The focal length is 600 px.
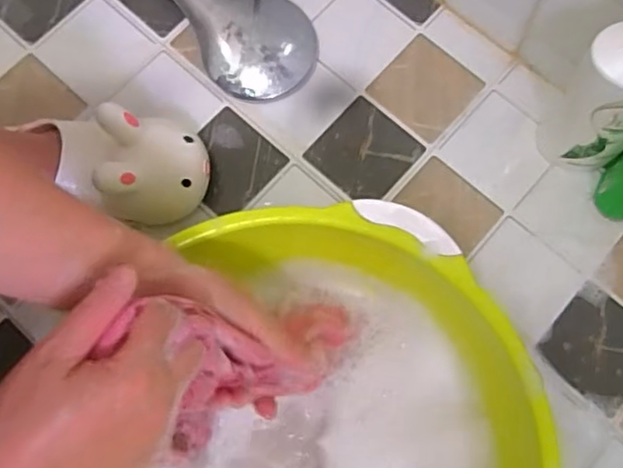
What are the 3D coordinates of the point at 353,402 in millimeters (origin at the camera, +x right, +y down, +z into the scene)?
(38, 147, 529)

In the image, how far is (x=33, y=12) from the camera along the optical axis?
71.0cm

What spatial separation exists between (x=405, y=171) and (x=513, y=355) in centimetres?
25.7

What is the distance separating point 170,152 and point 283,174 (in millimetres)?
115

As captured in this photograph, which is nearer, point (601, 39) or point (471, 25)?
point (601, 39)

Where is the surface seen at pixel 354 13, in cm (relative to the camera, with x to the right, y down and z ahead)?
(4.9, -24.7, 67.0)

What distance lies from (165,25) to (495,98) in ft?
1.217

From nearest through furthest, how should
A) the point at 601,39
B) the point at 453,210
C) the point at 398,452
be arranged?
the point at 601,39 → the point at 398,452 → the point at 453,210

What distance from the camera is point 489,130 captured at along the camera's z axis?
2.034 feet

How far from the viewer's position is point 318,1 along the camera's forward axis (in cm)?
67.6

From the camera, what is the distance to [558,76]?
58.4 centimetres

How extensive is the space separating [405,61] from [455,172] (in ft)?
0.460

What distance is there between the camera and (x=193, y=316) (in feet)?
1.232

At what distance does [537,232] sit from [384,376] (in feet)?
0.692

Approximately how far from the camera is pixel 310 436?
1.717 ft

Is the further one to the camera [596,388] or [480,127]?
[480,127]

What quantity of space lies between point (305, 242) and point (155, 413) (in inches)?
7.73

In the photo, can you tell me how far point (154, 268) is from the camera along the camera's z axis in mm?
395

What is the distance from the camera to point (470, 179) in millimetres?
609

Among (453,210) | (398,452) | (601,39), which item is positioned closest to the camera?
(601,39)

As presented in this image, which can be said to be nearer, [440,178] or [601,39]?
[601,39]

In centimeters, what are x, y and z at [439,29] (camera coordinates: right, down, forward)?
(14.2, -22.6, 65.3)

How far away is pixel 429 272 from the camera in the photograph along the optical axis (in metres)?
0.451
